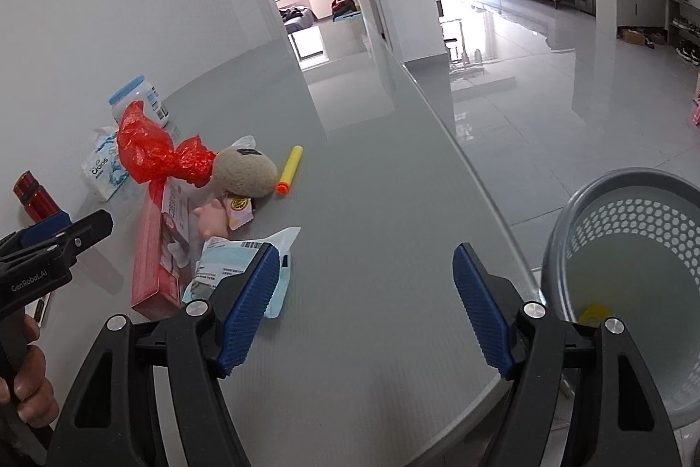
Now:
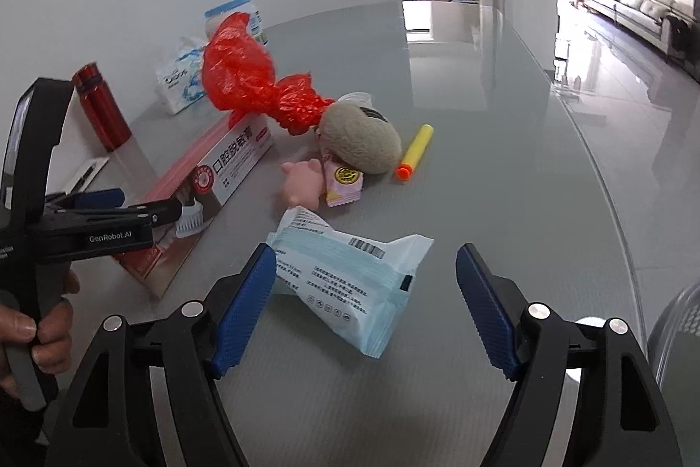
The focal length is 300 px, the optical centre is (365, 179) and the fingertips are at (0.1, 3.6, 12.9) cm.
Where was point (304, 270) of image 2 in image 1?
[217, 273]
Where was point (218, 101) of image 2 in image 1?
[136, 174]
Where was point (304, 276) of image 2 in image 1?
[217, 277]
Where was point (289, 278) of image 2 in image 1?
[210, 283]
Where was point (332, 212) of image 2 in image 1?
[238, 234]
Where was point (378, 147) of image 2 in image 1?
[255, 175]
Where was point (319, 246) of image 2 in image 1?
[224, 255]
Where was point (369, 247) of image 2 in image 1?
[259, 244]
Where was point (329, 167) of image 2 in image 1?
[227, 201]
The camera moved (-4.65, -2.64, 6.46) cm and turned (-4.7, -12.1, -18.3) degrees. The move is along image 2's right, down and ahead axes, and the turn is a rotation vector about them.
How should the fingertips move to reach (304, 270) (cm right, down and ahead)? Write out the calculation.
Same point in image 1: (217, 273)
Lens distortion: large, but it mostly cancels out here
Without the rotation = (217, 273) rotated by (4.7, 12.1, 18.3) degrees = (274, 204)
Shift in y = 204 - 270 = -66 px
Pixels from centre = 204 - 179 = 25 px
Depth = (focal length * move down - pixels from centre * move ahead) / shift = (300 * (-2.64) - 25 * 6.46) / (-66) = (-792 - 161.5) / (-66) = -953.5 / (-66) = 14.4 cm
Right of the camera ~ -3.1 cm
Down from the camera ~ 4.6 cm
From the fingertips = (right, down, depth) - fingertips = (-3.1, 4.6, 14.4) - (0.1, 3.6, 12.9) = (-3.2, 1.0, 1.5) cm
Between the fingers? maybe
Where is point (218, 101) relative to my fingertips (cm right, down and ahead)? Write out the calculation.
Same point in image 1: (136, 174)
Lens distortion: too large to triangulate
Depth by eye ~ 24.1 cm
Right of the camera ~ -13.3 cm
Down from the camera ~ -7.0 cm
From the fingertips = (right, down, depth) - fingertips = (-13.3, -7.0, 24.1) - (0.1, 3.6, 12.9) = (-13.4, -10.6, 11.2) cm
Between the fingers? no
